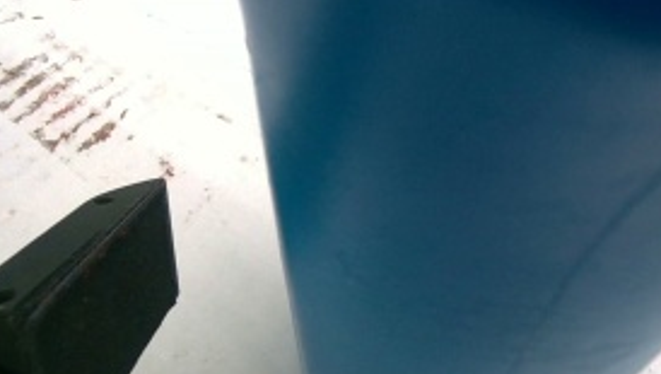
Point (208, 235) is at a depth of 7.2 inches.
Point (208, 237) has a depth from the camera of 7.2 inches.
Measured from the camera, point (92, 8) is 10.0 inches away.
The z-distance from the camera to point (211, 104) is 8.6 inches.
For point (225, 148) versus point (153, 314), the deeper object is point (225, 148).
In camera coordinates, point (80, 51) has a depth of 9.3 inches.
